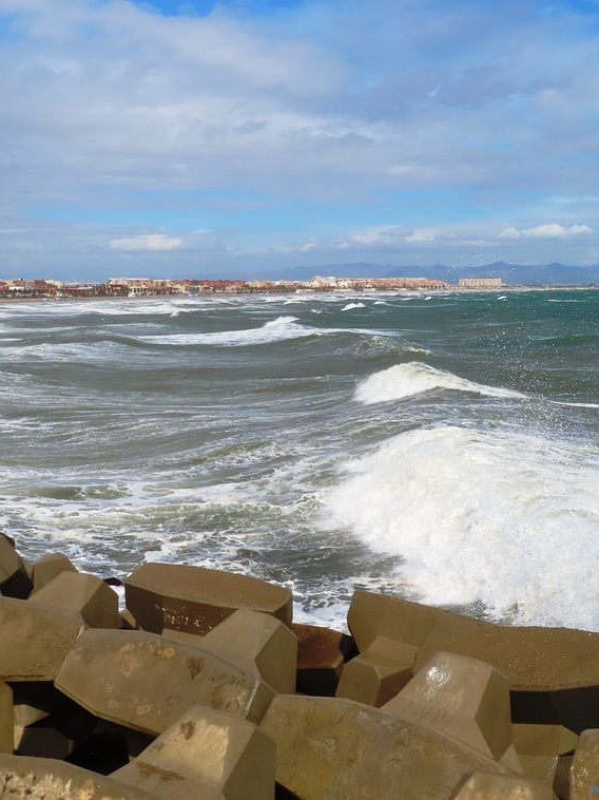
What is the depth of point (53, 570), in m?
5.090
